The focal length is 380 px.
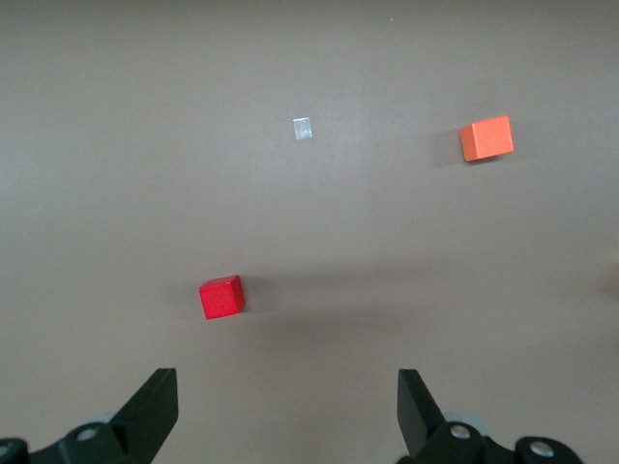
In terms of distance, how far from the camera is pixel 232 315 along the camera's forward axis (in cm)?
58.1

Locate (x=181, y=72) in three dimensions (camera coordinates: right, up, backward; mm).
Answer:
(-191, 239, -541)

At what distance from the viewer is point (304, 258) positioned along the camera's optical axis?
0.567m

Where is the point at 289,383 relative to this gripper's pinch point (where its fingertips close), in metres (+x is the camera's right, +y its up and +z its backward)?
(-0.026, -0.169, -0.426)

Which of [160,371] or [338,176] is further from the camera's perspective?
[338,176]

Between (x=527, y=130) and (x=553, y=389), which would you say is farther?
(x=553, y=389)

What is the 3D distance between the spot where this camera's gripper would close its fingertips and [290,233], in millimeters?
406

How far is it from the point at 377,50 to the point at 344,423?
0.569 meters

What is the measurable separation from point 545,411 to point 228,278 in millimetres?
535

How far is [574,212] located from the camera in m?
0.548

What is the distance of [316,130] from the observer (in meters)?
0.546

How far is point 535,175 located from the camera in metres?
0.544

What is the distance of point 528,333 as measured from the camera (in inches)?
22.45

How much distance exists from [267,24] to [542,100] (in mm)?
407

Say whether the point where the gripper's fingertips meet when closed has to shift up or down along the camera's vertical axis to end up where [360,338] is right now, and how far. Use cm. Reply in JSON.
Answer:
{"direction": "down", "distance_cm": 9.6}

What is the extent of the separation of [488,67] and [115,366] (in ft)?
2.382

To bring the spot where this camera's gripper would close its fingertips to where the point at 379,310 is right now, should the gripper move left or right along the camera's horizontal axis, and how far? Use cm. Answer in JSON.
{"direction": "right", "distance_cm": 11.3}

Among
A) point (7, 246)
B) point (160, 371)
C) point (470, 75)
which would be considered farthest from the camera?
point (7, 246)

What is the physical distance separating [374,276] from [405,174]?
0.522 ft

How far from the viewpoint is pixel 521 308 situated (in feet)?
1.857

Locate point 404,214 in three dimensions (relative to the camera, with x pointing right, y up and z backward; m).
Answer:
(0.137, 0.033, -0.556)

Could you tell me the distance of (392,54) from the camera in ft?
1.742

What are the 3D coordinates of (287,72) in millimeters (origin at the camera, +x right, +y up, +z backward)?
(-36, 236, -538)

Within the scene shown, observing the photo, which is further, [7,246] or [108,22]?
[7,246]

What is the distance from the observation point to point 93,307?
1.922ft

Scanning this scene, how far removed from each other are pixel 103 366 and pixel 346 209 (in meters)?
0.461

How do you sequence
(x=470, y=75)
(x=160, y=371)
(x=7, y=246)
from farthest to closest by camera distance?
(x=7, y=246), (x=470, y=75), (x=160, y=371)
